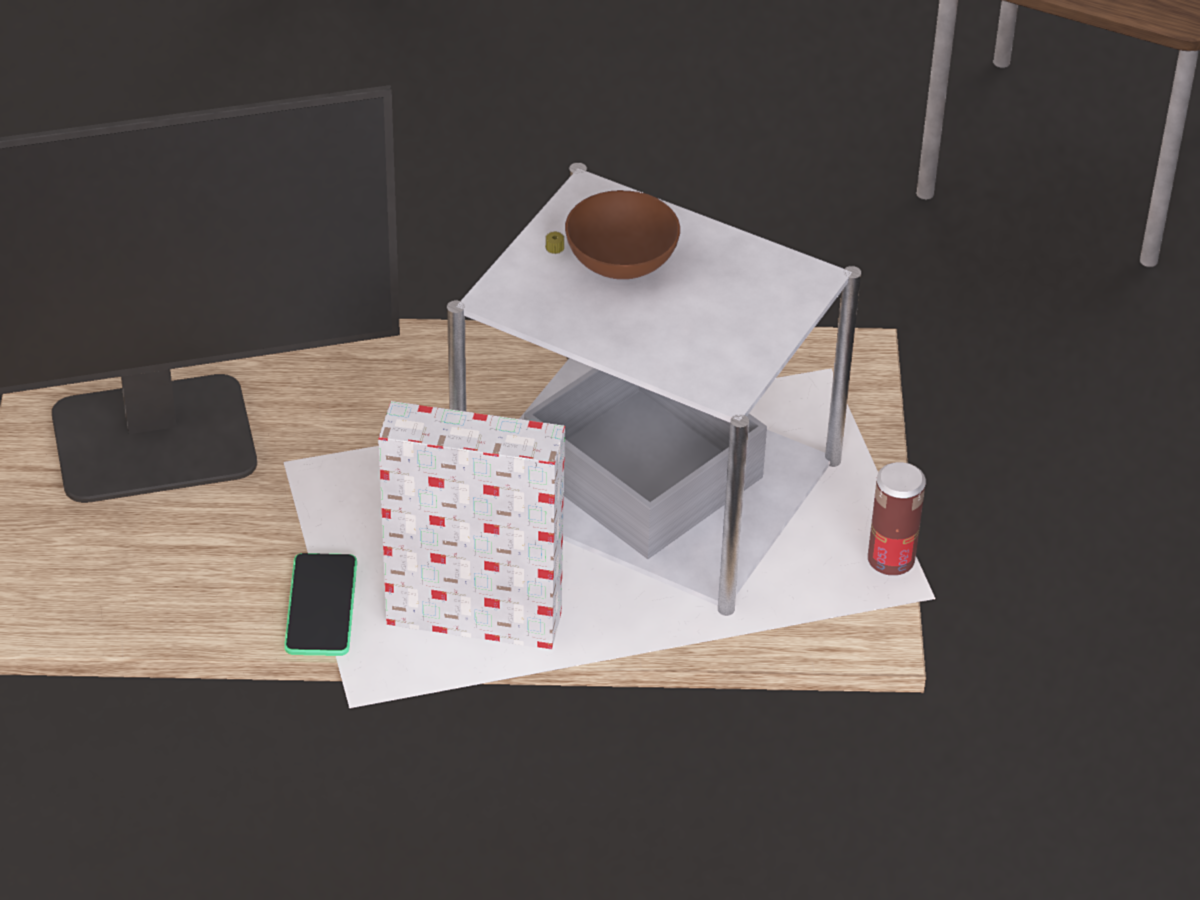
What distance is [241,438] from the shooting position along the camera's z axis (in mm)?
3618

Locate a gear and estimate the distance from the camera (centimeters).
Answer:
(554,242), 342.0 centimeters

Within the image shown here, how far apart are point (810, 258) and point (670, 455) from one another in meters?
0.316

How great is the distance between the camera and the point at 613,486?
11.403 feet

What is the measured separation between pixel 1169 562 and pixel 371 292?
1543 millimetres

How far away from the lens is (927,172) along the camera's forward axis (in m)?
5.102

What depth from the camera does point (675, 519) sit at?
349.7cm

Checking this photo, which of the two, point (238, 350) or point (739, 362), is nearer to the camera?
point (739, 362)

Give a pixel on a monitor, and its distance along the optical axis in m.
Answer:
(189, 273), 3.457 m

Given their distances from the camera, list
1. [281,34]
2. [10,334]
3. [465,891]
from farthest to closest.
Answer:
[281,34], [465,891], [10,334]

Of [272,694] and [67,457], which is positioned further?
[272,694]

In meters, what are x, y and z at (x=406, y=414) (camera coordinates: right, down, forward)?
(-0.199, -0.037, 3.254)

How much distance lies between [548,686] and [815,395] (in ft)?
2.831

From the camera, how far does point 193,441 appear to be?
11.856 feet

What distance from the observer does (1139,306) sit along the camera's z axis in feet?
16.309

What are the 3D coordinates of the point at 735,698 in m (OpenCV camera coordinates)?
(0.188, 0.345, 4.388)

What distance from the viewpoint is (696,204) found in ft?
16.804

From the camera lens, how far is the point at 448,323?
11.081 feet

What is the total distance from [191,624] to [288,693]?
95.9 cm
